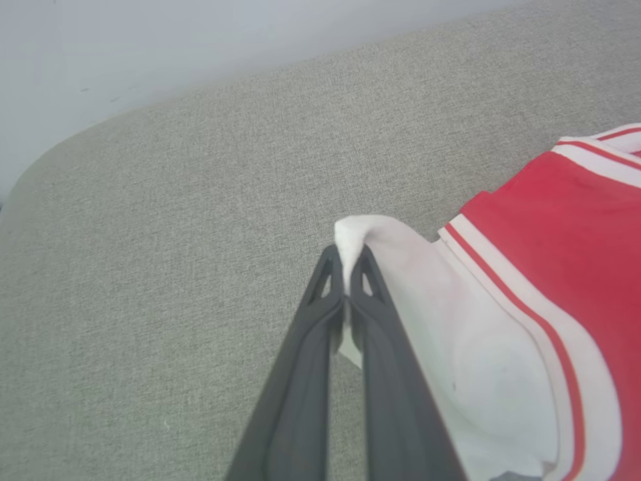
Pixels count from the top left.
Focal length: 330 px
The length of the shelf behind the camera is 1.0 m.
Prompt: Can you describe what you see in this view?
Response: Your dark gripper is pinching a piece of white fabric that belongs to a red and white cloth item with striped edging. The cloth lies on a grey textured surface, and a smooth pale area shows beyond it at the top left.

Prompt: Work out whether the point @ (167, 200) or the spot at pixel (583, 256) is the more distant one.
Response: the point @ (167, 200)

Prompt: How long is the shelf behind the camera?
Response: 1.0 m

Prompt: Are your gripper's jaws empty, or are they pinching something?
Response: Pinching something

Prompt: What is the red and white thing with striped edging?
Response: A piece of cloth, likely a garment

